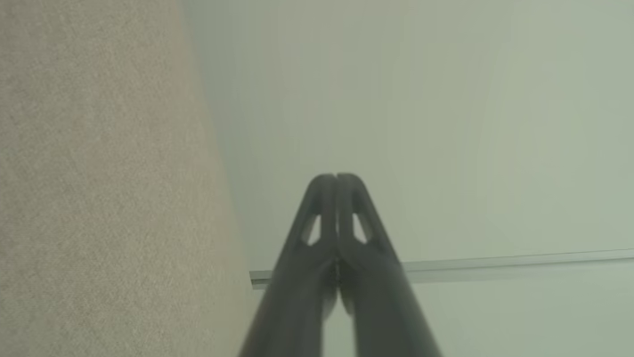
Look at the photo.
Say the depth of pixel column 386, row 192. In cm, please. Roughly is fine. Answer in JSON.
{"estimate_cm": 87}
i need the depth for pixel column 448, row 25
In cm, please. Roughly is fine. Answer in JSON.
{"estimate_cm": 70}
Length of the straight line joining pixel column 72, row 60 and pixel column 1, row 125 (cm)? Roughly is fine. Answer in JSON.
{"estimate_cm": 6}
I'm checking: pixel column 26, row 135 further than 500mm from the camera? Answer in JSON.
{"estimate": false}
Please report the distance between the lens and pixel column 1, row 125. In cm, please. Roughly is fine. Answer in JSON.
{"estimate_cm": 17}
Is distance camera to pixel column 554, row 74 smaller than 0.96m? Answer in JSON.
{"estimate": true}
